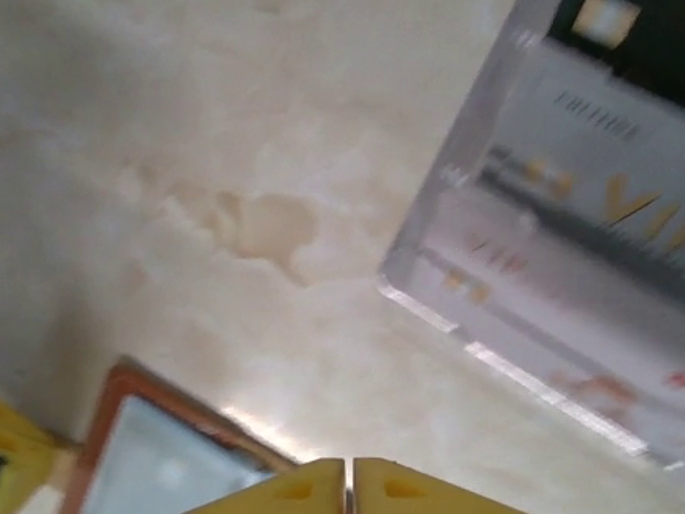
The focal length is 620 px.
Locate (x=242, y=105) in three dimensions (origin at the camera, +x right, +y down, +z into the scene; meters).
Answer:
(-0.035, -0.053, 0.218)

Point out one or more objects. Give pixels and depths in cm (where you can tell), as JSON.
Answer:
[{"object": "credit cards", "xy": [598, 240], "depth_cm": 14.4}, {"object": "clear plastic tray", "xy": [519, 362]}]

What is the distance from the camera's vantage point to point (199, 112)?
0.224 metres

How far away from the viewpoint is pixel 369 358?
205 millimetres

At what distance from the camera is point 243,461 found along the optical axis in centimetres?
21.7

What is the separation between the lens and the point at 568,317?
0.151 meters

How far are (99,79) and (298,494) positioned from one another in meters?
0.207

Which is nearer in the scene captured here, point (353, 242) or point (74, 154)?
point (353, 242)

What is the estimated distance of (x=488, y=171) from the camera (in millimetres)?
156

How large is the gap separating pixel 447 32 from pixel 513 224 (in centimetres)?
8.0

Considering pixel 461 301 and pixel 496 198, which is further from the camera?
pixel 461 301

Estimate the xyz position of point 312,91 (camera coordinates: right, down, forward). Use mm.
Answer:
(-10, -56, 209)

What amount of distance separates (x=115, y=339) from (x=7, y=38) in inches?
5.24

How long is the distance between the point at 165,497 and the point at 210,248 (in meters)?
0.091

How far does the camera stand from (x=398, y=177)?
20.0 centimetres

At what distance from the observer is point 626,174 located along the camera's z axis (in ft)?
0.443

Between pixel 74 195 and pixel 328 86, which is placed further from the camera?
pixel 74 195

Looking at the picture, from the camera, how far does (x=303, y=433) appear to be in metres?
0.214
